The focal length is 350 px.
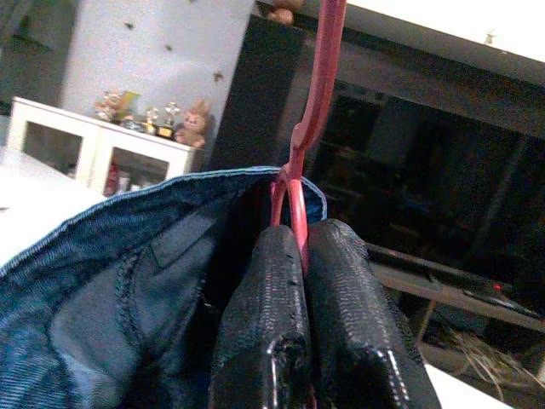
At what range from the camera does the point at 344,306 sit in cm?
6.0

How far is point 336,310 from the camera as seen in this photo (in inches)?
2.38

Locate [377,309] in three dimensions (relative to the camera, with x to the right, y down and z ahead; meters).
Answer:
(0.018, 0.019, 0.059)

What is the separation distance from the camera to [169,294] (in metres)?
0.170

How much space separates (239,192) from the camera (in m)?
0.158

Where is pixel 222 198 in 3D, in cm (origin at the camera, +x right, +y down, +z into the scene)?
(-2.3, -0.1, 15.7)

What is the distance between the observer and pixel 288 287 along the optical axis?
0.209 ft

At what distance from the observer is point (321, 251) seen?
77mm

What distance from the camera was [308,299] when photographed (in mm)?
70

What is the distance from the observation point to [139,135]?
1.141 m

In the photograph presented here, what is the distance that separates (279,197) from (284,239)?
4.9 centimetres

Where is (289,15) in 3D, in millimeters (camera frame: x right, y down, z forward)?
(57, -642, 1187)

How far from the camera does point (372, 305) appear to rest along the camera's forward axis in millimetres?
59
